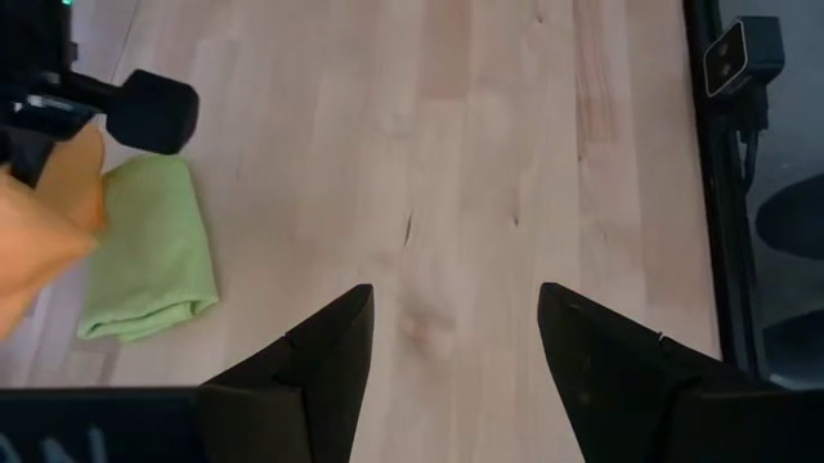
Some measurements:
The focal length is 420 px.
- If a pan meant to centre the orange cloth at pixel (53, 216) went the wrong way, which edge of the view would the orange cloth at pixel (53, 216) drift toward, left or right?
[1] right [2] left
- [2]
- In a 1x2 grid whose cells are indexed by decreasing x, which cell contains the green towel at pixel (152, 290), column 1 or column 0?
[1] column 1 [2] column 0
- [1]
- To set a cup down right next to the green towel at pixel (152, 290), which side of the image should it go on, right or left?
[1] right [2] left
- [2]
